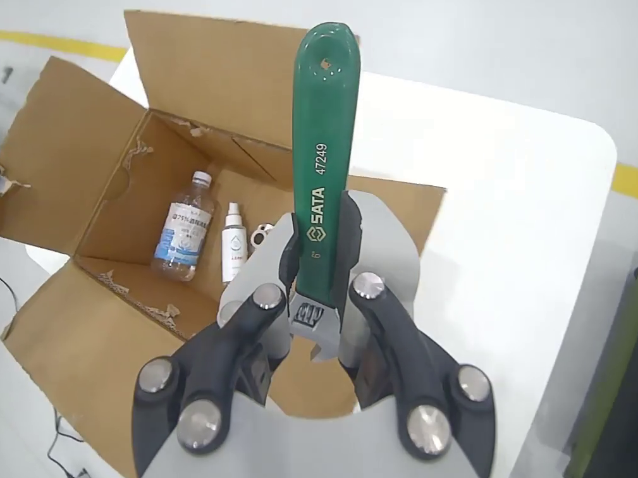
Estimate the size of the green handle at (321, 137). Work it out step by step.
Real size ≈ 11.0 cm
Endpoints: (309, 297), (330, 23)
Size in the image = √((330 - 309)² + (297 - 23)²) = 275 px
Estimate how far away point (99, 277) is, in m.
0.381
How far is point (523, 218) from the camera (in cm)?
40.0
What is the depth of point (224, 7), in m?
1.555
